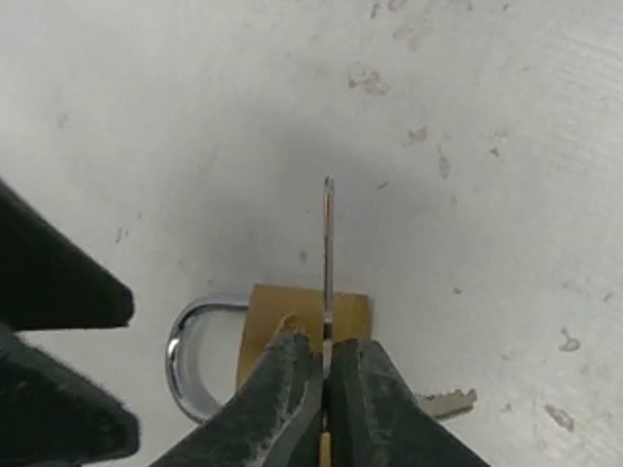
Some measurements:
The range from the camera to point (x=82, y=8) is 0.460 meters.
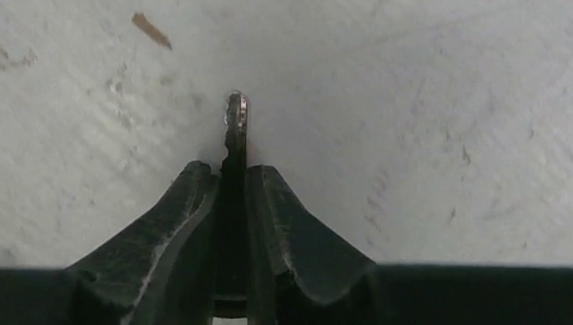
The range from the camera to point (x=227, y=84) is 0.144 meters.
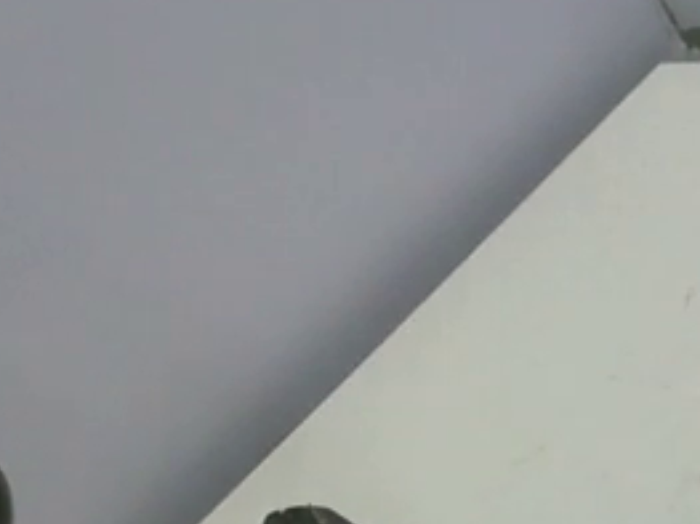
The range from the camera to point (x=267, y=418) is 0.854 meters.
